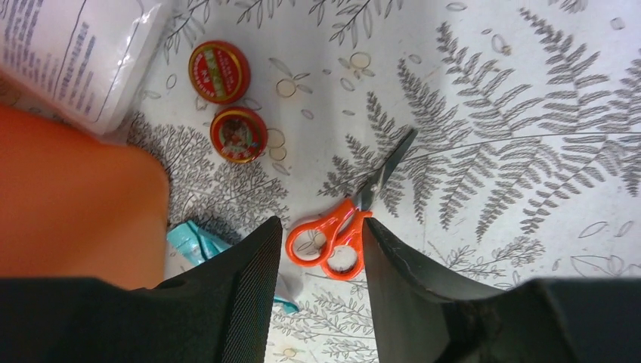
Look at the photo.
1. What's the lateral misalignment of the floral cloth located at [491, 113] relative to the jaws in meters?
0.071 meters right
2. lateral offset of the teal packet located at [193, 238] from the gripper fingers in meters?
0.070 meters left
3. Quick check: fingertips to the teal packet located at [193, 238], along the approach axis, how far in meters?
0.010 meters
